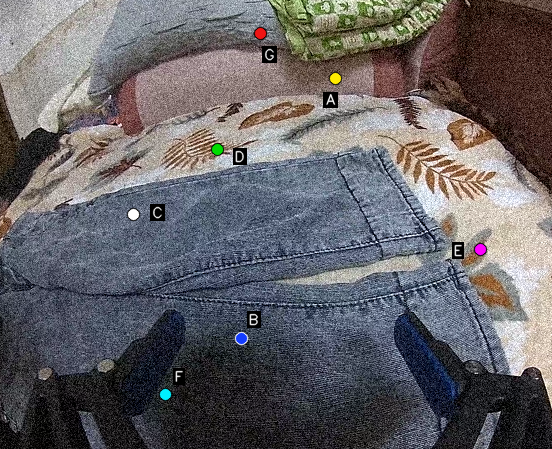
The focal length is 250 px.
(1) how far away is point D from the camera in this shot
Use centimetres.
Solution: Looks like 39.0 cm.
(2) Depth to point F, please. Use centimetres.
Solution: It's about 12.7 cm away.
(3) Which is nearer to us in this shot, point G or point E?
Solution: Should be point E.
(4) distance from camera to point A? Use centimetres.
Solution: Roughly 53.0 cm.
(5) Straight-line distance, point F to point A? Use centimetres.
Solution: Close to 65.6 cm.
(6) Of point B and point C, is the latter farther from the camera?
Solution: yep
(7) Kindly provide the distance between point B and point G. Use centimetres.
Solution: 61.0 cm
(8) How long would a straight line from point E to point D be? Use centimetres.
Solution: ~38.4 cm
